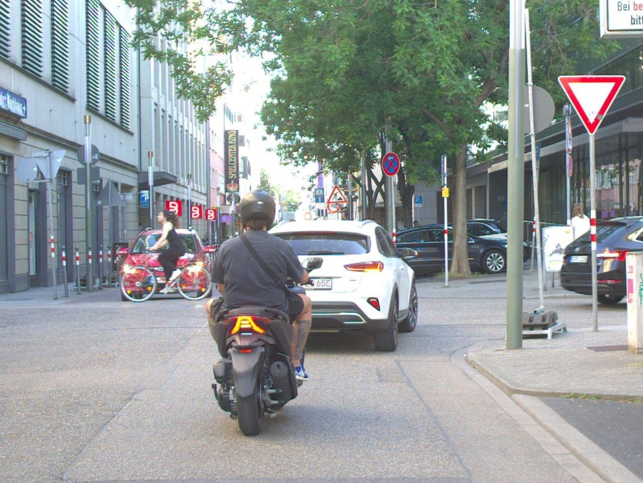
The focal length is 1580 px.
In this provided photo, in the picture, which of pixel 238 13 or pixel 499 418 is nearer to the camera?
pixel 499 418

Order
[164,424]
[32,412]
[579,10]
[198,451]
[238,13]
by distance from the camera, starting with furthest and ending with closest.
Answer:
[238,13]
[579,10]
[32,412]
[164,424]
[198,451]

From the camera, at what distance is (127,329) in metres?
22.1

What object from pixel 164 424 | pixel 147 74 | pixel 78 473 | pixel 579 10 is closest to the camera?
pixel 78 473

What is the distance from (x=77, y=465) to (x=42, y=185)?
32.2 meters

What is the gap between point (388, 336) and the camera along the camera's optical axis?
1767cm

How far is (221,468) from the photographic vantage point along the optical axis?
32.0 ft

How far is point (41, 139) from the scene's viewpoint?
41357mm

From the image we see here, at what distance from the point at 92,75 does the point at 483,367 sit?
36.0 meters

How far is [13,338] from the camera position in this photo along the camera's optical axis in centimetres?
2108

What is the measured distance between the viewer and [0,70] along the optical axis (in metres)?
36.1

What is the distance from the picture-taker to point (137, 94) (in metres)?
64.4

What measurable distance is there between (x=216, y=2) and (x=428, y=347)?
23.7 m

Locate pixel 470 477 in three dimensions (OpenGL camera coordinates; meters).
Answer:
(0.90, -1.40, -9.46)

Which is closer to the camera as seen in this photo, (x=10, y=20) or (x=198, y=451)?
(x=198, y=451)

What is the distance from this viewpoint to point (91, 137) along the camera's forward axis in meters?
50.8

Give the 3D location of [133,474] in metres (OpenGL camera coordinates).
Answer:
(-1.12, -1.38, -9.48)

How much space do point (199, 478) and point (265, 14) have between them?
2850 centimetres

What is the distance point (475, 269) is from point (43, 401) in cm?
2728

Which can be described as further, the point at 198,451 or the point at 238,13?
the point at 238,13

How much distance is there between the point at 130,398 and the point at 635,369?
4856 millimetres

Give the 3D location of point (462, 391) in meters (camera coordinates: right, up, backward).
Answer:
(1.27, -1.34, -14.13)

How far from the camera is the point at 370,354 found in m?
17.8
